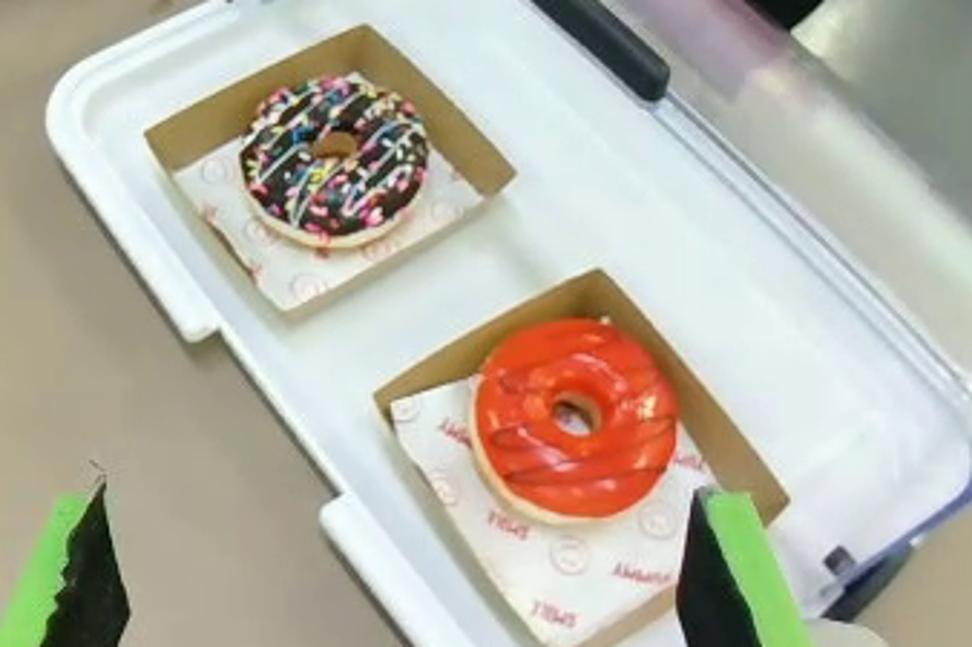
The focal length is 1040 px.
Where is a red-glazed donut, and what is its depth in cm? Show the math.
Position in the image: (559, 473)
Edges: (475, 421), (677, 421)
Size in pixels = 677 - 475 = 202 px
Physical size ≈ 8.9 cm
Depth = focal length × physical size / size in pixels = 1040 × 8.9 / 202 = 45.8 cm
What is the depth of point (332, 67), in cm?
56.7
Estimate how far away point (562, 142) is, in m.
0.563
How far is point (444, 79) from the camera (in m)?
0.585
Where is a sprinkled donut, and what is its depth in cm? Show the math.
Position in the image: (335, 148)
Edges: (251, 122), (412, 197)
Size in pixels = √((412 - 251)² + (197 - 122)²) = 178 px
Physical size ≈ 8.9 cm
Depth = focal length × physical size / size in pixels = 1040 × 8.9 / 178 = 52.0 cm
